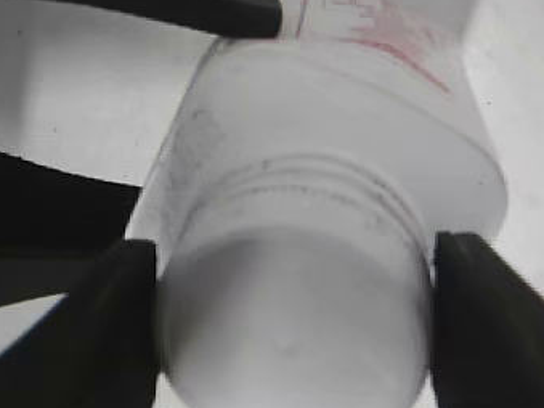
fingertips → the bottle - 2.3 cm
